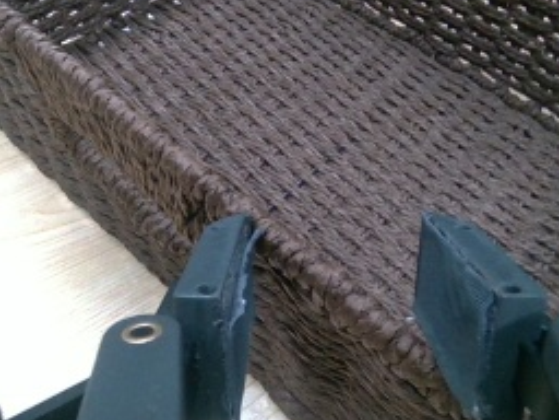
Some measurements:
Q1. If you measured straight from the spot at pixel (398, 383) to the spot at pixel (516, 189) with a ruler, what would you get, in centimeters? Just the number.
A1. 20.8

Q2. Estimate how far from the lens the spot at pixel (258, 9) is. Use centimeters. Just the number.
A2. 35.7

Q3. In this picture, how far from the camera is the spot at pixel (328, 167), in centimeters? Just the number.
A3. 27.1

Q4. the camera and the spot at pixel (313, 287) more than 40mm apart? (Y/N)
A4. Y

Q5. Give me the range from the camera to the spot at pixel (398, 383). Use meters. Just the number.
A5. 0.096

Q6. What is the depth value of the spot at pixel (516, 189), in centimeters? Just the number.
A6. 26.6

